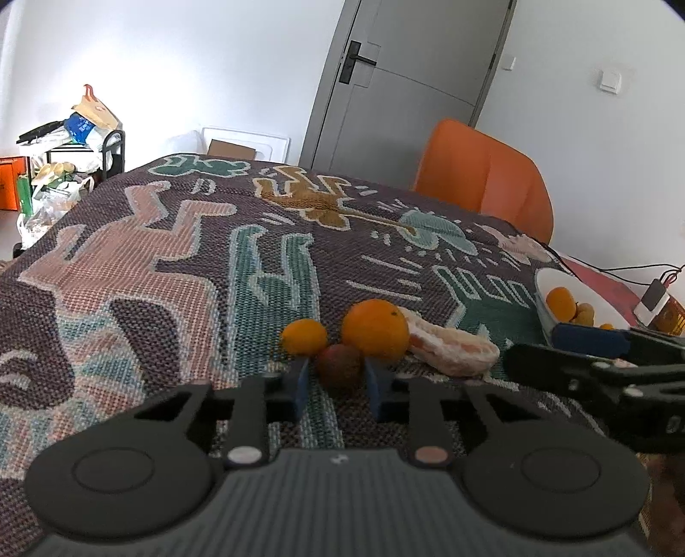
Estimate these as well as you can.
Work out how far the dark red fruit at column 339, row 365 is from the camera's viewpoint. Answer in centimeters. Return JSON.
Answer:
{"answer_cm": 14.9}
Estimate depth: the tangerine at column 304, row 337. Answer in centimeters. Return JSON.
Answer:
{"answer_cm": 16.3}
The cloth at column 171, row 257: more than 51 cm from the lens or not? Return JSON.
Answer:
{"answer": false}
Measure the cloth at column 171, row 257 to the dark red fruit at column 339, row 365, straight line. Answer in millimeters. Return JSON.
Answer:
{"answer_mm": 148}
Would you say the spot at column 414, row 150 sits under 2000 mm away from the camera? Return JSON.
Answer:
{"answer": true}
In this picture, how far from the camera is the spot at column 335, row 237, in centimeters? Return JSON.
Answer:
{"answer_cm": 29.5}
